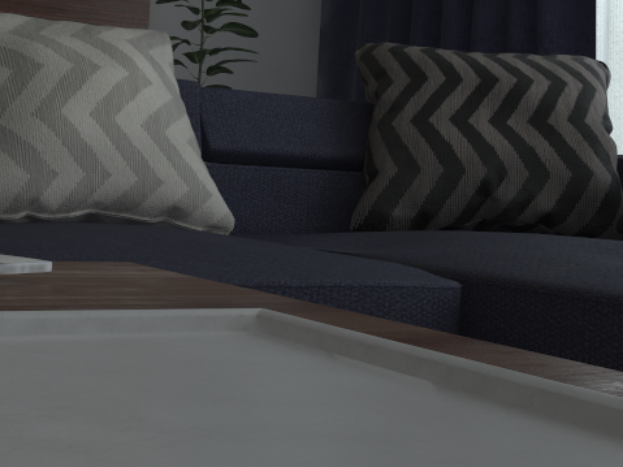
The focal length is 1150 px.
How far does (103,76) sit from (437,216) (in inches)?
29.9

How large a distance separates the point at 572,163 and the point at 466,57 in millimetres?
344

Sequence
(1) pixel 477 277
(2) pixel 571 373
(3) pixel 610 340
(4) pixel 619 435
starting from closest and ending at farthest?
1. (4) pixel 619 435
2. (2) pixel 571 373
3. (3) pixel 610 340
4. (1) pixel 477 277

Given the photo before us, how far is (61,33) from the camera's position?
2.04 meters

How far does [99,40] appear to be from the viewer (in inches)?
81.0

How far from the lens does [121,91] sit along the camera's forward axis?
1.99 m

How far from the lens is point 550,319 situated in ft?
4.71

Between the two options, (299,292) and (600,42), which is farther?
(600,42)

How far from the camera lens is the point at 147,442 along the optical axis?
0.87 feet

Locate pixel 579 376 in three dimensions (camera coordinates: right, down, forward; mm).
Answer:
(97, 51, 424)

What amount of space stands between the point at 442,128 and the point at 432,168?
0.10 meters

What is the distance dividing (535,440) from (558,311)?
116 cm

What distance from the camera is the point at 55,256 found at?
136cm

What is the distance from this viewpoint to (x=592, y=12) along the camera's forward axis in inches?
133

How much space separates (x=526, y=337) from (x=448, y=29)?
2580 millimetres

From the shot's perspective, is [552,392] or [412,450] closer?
[412,450]

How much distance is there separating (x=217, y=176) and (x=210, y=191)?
0.30 metres

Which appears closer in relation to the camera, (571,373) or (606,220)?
(571,373)

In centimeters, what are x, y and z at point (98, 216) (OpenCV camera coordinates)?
(-36, -3, 194)

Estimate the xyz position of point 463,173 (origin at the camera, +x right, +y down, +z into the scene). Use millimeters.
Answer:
(309, -121, 2333)

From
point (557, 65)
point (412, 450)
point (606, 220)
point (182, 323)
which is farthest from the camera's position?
point (557, 65)

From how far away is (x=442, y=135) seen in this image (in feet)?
7.77

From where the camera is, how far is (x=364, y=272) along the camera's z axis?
1.51m
